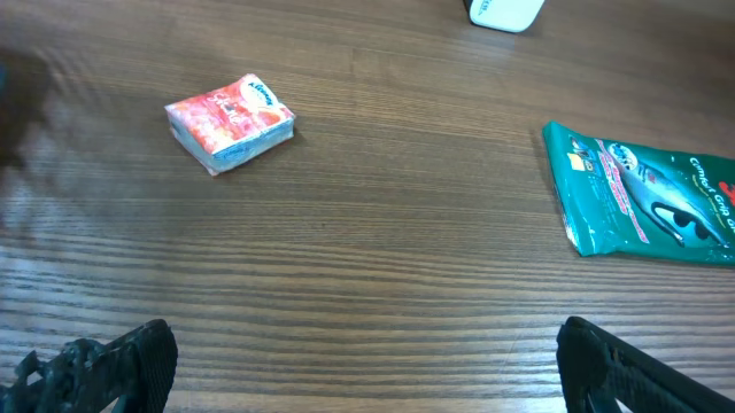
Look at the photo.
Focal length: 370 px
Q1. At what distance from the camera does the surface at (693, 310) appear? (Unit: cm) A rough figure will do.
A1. 31 cm

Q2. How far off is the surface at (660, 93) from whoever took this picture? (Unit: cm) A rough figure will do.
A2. 49 cm

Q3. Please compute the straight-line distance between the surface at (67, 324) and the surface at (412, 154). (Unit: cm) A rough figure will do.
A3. 26 cm

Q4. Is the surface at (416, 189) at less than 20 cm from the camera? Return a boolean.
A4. False

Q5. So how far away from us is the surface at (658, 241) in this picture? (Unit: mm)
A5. 324 mm

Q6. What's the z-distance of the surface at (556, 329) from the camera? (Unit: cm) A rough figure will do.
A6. 27 cm

